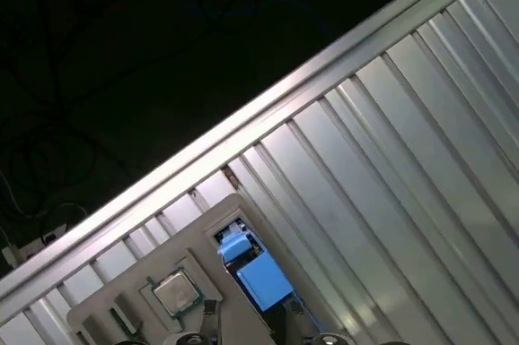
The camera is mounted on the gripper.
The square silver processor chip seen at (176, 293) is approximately 3.4 centimetres in width.
